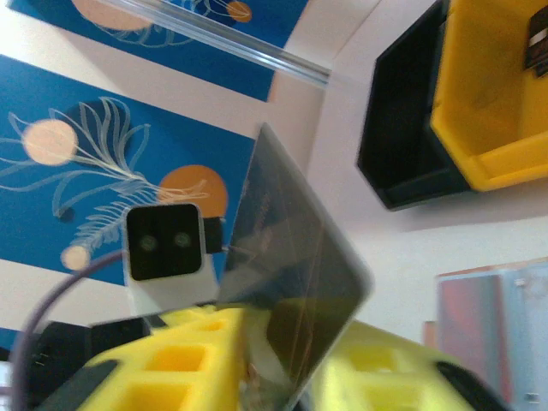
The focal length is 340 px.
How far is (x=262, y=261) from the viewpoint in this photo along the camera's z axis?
3.61 inches

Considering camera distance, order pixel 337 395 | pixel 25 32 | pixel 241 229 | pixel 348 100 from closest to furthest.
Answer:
1. pixel 337 395
2. pixel 241 229
3. pixel 348 100
4. pixel 25 32

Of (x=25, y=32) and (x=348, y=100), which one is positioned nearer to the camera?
(x=348, y=100)

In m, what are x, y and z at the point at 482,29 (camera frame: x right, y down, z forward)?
(0.177, -0.148, 0.280)

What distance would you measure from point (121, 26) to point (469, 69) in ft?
2.674

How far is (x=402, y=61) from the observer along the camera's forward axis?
384 millimetres

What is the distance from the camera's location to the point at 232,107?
0.849 m

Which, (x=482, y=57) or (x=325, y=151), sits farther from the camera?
(x=325, y=151)

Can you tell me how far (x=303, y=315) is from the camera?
0.072m

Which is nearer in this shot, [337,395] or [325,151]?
[337,395]

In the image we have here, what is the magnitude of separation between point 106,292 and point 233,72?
23.75 inches

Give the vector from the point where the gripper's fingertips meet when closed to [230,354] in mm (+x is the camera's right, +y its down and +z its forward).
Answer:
(-11, -1, -19)

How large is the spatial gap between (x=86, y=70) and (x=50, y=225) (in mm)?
360

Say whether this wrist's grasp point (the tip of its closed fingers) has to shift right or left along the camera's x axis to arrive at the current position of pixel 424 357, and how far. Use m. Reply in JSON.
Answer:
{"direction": "right", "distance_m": 0.028}

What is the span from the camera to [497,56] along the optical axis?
27.9cm

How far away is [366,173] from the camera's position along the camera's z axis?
370 mm

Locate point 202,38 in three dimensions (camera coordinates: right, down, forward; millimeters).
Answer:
(-177, -425, 848)

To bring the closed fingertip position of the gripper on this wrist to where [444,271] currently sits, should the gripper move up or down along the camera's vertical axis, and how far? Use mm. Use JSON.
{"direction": "down", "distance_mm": 28}

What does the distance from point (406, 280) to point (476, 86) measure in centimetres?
19.9

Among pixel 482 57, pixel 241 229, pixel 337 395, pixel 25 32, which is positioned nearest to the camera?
pixel 337 395

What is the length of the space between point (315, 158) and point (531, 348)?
0.602 m

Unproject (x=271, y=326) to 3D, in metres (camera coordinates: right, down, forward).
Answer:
(0.000, 0.031, 0.085)

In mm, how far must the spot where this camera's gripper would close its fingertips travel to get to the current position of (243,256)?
23

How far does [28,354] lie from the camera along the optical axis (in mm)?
205

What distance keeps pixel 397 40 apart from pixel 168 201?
0.574m

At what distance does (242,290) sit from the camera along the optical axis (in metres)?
0.103

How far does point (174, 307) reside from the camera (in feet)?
0.604
